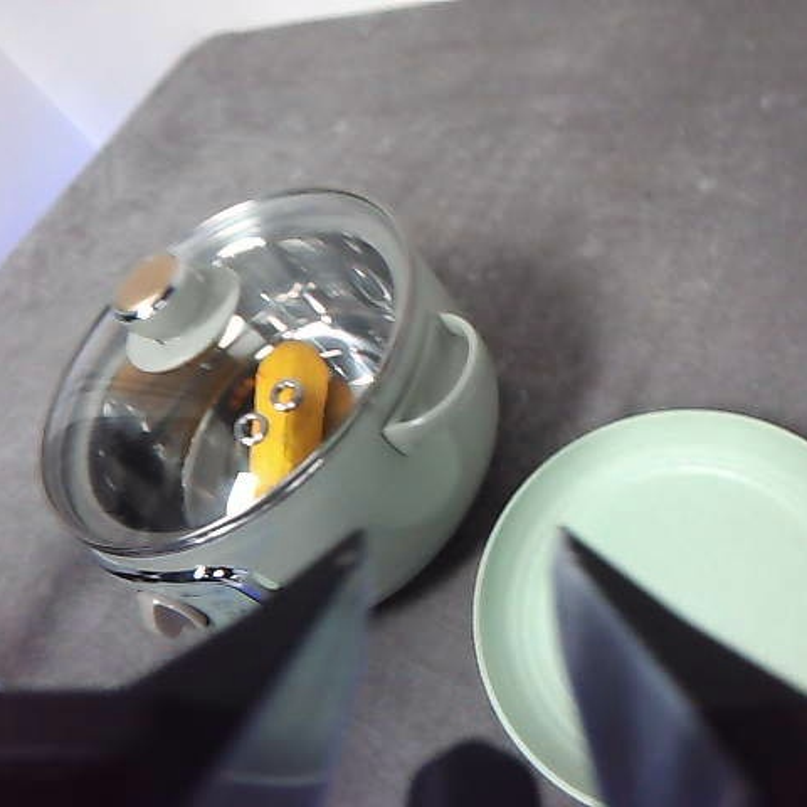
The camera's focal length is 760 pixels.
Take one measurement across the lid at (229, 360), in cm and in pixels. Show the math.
Physical size ≈ 23.5 cm
Edges: (86, 540), (359, 199)
Size in the image = √((359 − 86)² + (540 − 199)²) = 437 px
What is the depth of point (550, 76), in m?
0.676
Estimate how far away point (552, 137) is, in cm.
62.7
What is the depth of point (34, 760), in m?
0.052
